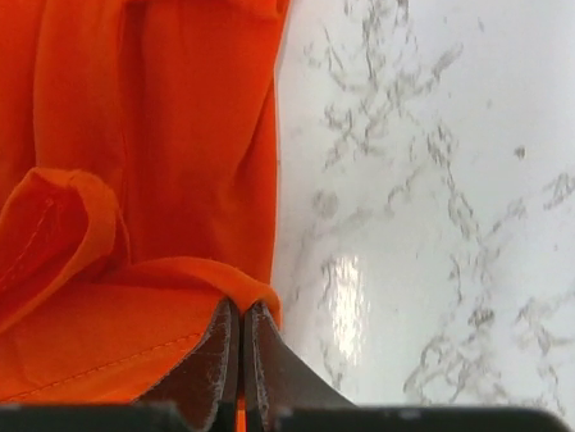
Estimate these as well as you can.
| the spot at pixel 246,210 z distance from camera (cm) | 23 |
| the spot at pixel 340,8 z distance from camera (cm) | 25 |
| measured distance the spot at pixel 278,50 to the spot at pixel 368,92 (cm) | 5 |
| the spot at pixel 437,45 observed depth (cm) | 25 |
